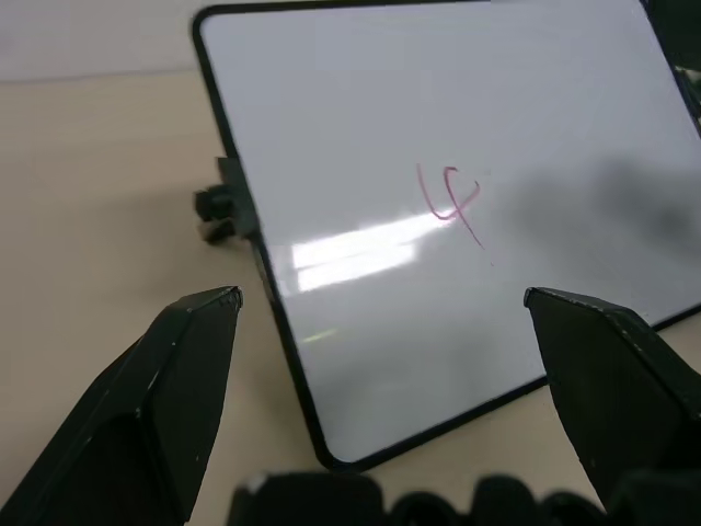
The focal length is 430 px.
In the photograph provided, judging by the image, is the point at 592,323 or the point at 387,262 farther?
the point at 387,262

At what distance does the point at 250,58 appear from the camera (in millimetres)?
185

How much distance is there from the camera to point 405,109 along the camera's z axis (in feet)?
0.67

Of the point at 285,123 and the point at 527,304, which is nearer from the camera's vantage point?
the point at 527,304

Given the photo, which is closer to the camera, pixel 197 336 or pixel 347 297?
pixel 197 336

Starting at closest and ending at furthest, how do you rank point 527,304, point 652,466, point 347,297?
1. point 652,466
2. point 527,304
3. point 347,297

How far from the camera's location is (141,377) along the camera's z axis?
63 millimetres

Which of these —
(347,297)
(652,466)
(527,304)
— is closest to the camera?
(652,466)

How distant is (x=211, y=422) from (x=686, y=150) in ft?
1.00

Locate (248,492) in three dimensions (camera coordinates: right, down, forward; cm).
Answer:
(-1.2, 2.8, 5.2)

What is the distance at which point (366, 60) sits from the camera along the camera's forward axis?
0.20 meters

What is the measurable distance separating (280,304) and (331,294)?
21 millimetres

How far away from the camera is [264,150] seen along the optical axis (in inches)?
7.09

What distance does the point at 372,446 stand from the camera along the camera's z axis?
16.8 centimetres

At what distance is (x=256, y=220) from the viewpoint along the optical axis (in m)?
0.17

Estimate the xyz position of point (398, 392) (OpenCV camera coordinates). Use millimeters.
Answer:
(20, 52, 175)

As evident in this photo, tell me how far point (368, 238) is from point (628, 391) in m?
0.13

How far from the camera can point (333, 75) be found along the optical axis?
0.20 meters

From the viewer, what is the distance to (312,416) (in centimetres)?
16.5

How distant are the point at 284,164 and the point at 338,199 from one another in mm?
27

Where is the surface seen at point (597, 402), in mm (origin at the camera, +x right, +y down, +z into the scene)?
(44, 24, 76)

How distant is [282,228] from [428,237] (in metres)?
0.07

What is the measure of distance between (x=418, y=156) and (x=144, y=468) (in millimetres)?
172
